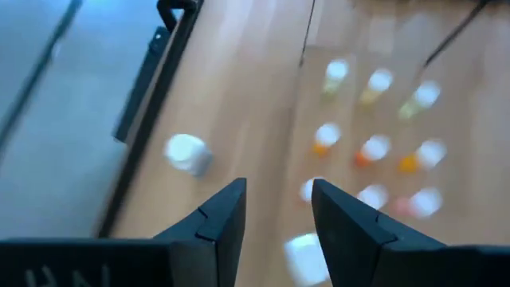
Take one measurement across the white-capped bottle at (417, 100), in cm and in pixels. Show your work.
Physical span ~ 2.5 cm
Endpoints: (412, 95), (426, 108)
Span in the image = sqrt((426 - 412)**2 + (108 - 95)**2) = 19 px
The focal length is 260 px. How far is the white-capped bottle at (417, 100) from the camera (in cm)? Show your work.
Depth = focal length * physical span / span in the image = 260 * 2.5 / 19 = 34.2 cm
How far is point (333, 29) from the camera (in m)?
0.502
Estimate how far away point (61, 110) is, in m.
1.432
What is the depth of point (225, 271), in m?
0.068
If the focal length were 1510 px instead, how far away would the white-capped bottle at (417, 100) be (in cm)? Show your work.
Depth = focal length * physical span / span in the image = 1510 * 2.5 / 19 = 198.7 cm
